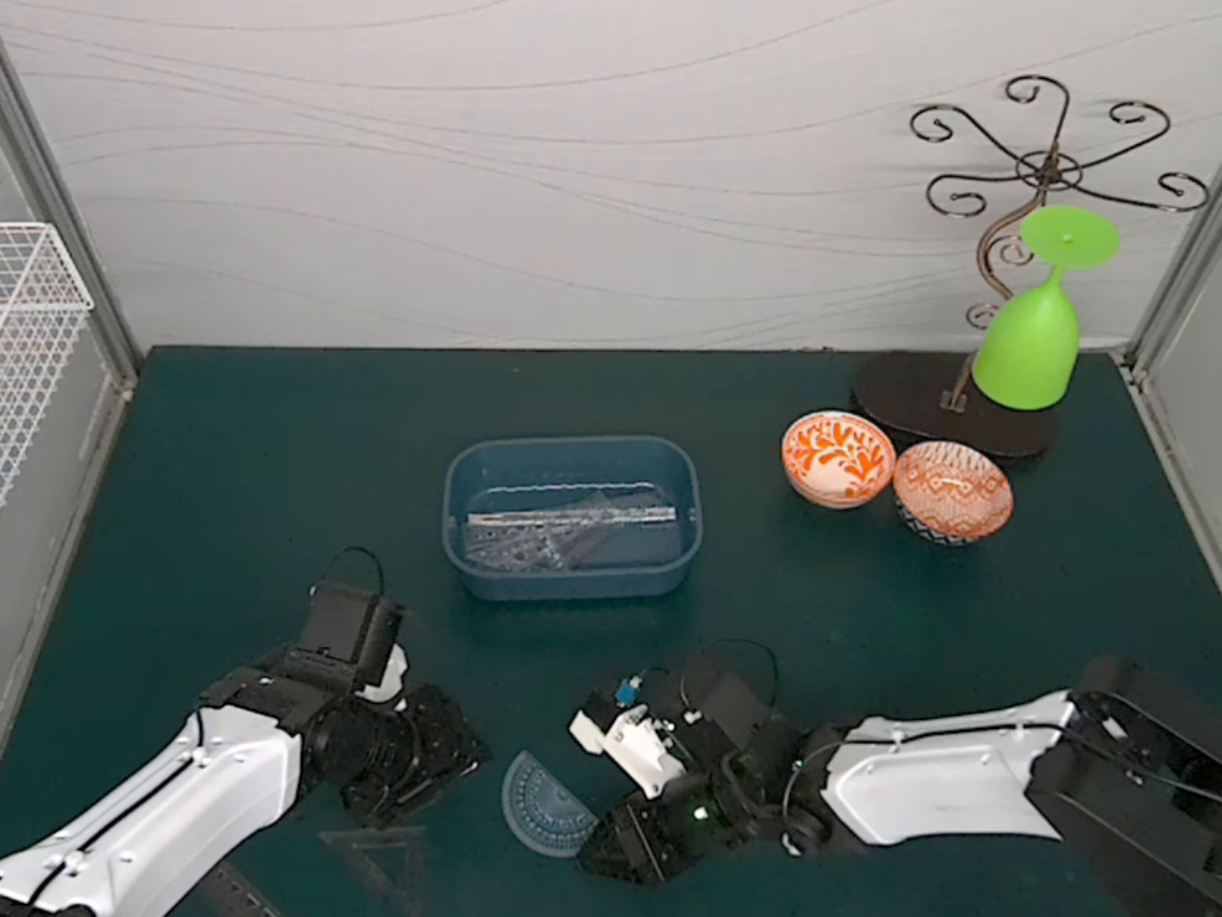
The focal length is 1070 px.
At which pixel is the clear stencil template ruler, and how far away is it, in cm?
(546, 540), 106.4 cm
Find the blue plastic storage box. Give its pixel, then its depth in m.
(525, 517), 1.078 m
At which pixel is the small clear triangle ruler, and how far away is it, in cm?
(399, 872), 86.8 cm
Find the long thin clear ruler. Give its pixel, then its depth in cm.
(555, 517), 107.6 cm
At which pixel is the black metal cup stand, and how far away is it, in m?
(932, 401), 1.173 m
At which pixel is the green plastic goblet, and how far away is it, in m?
(1029, 352), 0.934 m
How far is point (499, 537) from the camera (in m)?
1.064
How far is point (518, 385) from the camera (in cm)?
122.0
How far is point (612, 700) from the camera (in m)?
0.838
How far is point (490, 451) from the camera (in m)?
1.065
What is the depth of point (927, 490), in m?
1.094
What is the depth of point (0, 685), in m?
1.019
